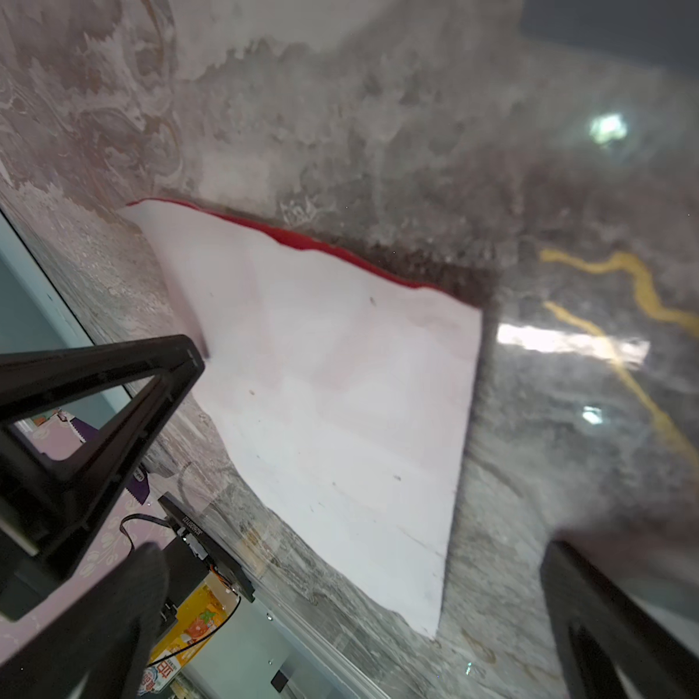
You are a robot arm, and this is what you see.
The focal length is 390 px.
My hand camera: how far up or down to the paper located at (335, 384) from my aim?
1.0 inches up

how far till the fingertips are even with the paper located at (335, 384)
Approx. 1.5 inches

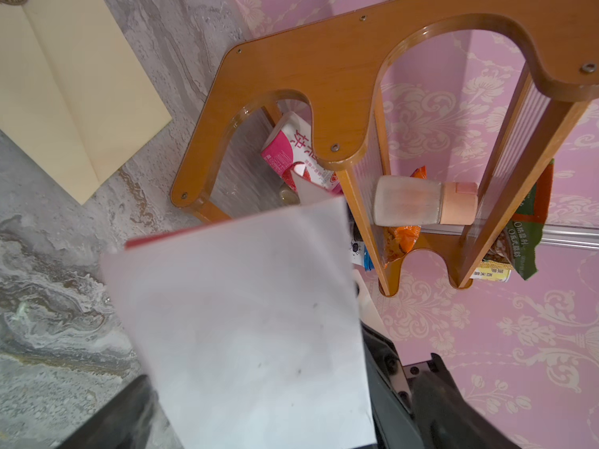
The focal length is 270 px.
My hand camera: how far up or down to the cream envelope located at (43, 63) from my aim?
4.0 inches up

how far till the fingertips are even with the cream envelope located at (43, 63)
Approx. 5.0 inches

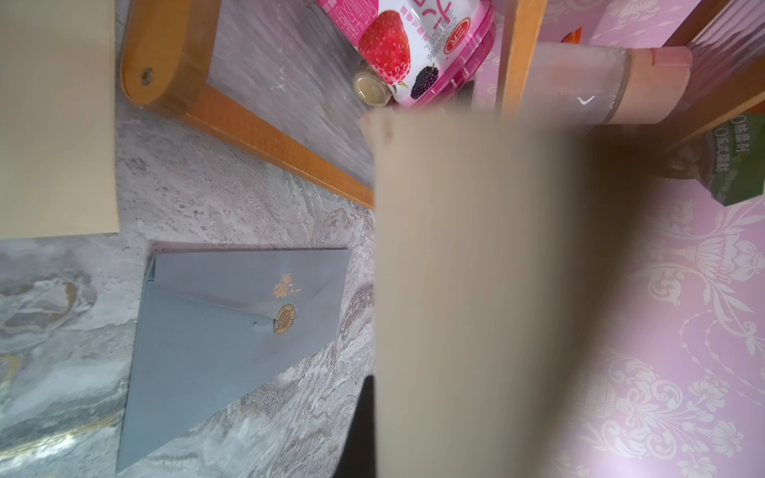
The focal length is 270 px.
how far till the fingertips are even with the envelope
Approx. 2.5 inches

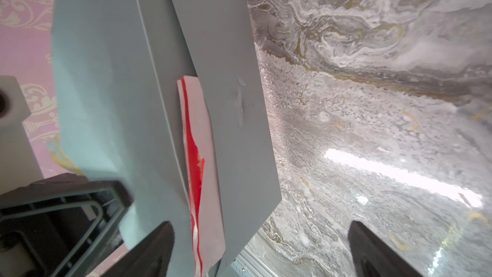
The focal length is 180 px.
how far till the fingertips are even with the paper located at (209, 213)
Approx. 0.8 inches

